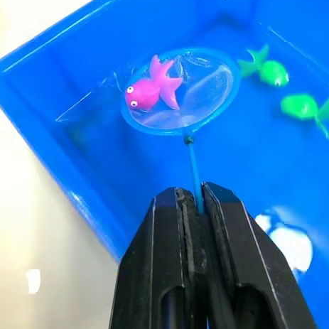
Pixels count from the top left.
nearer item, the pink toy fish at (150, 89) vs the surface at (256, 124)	The pink toy fish at (150, 89)
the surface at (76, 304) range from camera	18.4 centimetres
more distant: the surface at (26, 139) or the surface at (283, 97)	The surface at (283, 97)
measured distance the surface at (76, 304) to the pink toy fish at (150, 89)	14.8 centimetres
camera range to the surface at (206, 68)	16.8 centimetres
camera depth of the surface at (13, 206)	21.5 centimetres
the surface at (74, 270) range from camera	19.3 centimetres
